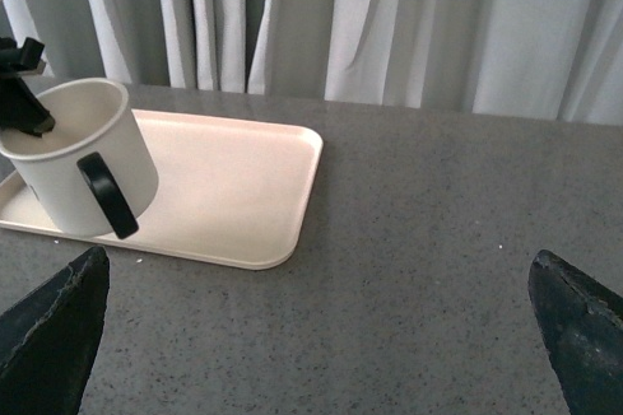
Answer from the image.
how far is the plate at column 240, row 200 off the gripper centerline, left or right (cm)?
4.6 cm to the left

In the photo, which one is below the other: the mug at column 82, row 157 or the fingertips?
the fingertips

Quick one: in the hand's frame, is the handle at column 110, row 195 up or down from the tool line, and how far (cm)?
12.8 cm down

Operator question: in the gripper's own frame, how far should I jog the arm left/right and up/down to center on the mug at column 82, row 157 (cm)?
14.0 cm to the left; 10.5 cm down

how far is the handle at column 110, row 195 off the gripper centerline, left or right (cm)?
12.2 cm to the left

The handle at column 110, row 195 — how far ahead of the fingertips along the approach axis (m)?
0.204 m

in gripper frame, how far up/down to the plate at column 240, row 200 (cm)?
22.3 cm down

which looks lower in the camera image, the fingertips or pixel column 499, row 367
pixel column 499, row 367

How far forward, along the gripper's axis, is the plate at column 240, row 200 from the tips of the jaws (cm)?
33.1 cm

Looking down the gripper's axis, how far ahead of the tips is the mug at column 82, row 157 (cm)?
21.5 cm

